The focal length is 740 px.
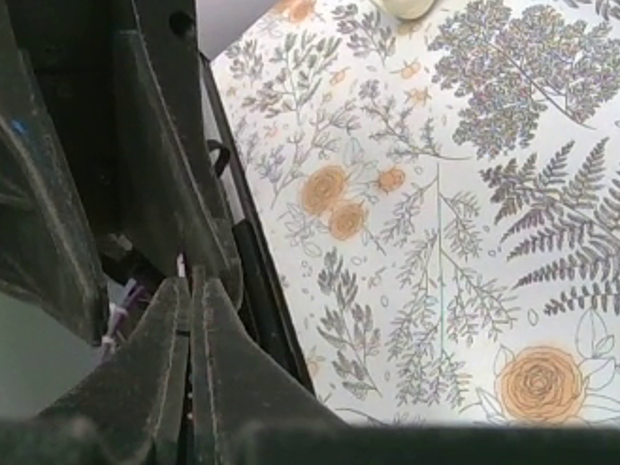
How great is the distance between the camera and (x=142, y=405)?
8.3 cm

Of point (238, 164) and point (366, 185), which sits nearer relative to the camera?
point (366, 185)

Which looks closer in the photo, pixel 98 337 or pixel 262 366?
pixel 262 366

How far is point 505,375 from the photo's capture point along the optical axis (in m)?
0.384

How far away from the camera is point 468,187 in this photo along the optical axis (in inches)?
17.94

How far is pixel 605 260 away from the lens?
383 mm

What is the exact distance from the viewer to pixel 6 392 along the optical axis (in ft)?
2.167

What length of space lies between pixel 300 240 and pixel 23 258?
346mm

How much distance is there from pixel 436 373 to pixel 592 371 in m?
0.078

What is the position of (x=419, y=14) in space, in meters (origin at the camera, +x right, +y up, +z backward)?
(0.079, 0.161, -0.555)

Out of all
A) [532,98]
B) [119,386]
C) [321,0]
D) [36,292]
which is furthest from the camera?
[321,0]

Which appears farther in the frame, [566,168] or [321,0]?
[321,0]

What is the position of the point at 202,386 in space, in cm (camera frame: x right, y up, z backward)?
(-1.3, -1.9, -9.1)

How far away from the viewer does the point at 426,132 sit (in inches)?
19.67

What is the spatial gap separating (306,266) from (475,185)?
0.123 m

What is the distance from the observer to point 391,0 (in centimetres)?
53.6

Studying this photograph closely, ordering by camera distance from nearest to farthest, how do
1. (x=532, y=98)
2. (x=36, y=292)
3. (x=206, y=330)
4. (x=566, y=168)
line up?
(x=206, y=330) → (x=36, y=292) → (x=566, y=168) → (x=532, y=98)

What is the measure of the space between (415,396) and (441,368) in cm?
2.1

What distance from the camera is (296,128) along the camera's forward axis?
0.586 metres

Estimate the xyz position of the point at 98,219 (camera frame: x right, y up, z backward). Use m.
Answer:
(-0.062, 0.004, -0.213)

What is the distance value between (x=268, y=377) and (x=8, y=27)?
12.0 centimetres

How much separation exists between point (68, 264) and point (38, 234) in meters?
0.025

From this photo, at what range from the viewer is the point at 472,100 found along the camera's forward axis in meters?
0.490
